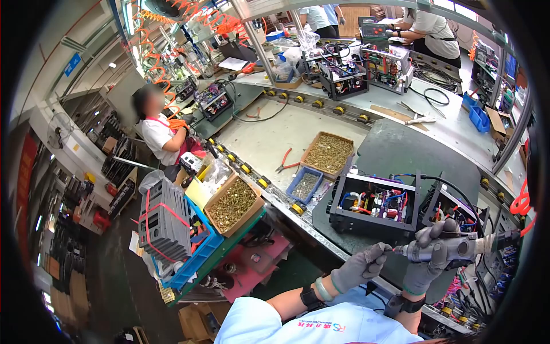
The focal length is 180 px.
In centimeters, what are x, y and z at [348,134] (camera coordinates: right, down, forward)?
(37.8, -16.8, 81.0)

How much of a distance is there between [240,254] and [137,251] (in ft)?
1.99

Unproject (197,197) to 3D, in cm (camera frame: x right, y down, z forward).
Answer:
(-35.0, 13.8, 75.6)

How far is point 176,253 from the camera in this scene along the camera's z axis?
1.683ft

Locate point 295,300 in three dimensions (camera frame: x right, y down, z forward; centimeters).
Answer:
(5.2, 30.8, 32.0)

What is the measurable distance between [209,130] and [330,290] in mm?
1186

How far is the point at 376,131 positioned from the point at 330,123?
290mm

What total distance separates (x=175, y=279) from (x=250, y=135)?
90.4 centimetres

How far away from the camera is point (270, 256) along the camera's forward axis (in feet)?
2.81

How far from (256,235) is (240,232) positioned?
27.0 cm

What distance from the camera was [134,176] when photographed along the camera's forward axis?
3015mm

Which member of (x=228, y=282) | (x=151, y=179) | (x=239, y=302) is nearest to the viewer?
(x=239, y=302)

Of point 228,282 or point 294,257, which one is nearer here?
point 228,282

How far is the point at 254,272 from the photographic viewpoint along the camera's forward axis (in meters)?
0.86

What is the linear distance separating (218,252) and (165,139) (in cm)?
86.1

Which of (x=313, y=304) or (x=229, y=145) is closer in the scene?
(x=313, y=304)

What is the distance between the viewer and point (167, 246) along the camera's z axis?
0.49 m

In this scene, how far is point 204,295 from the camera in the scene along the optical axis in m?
0.75

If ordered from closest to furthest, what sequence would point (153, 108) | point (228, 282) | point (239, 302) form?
point (239, 302)
point (228, 282)
point (153, 108)

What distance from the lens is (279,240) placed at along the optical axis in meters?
0.97

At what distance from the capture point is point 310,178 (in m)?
0.74

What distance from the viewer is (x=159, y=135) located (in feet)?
3.31

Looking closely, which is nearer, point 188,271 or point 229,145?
point 188,271
